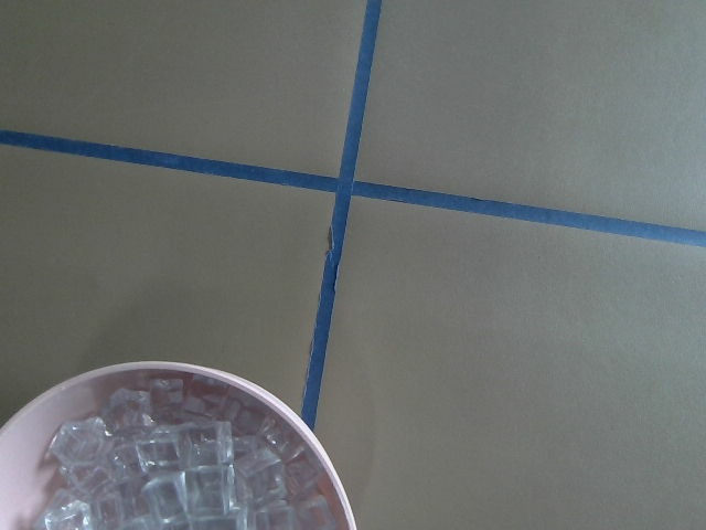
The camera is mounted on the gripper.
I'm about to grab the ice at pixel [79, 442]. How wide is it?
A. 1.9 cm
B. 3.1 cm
B.
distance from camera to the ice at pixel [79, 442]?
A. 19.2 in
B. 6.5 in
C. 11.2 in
C.
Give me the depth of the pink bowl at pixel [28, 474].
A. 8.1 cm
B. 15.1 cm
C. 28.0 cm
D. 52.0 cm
C.
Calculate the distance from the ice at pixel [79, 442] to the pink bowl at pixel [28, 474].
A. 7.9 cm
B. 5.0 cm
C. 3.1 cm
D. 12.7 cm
C.
